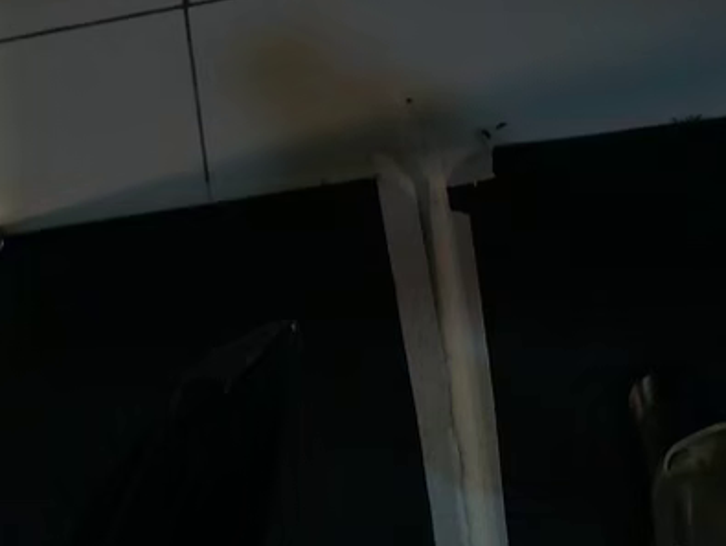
Question: Please report the distance between the lens and point column 385, row 545. Measure in cm. Format: JSON
Answer: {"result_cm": 64.5}

Question: Work out how far point column 340, row 181 is from the camera's viewpoint. Measure in cm. Format: JSON
Answer: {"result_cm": 65.0}

Question: need distance point column 340, row 181 to point column 85, row 65
Measure in cm. Format: JSON
Answer: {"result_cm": 26.4}

Question: Which object lies further away from the lens, point column 612, row 131 or point column 85, row 65? Format: JSON
Answer: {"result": "point column 85, row 65"}

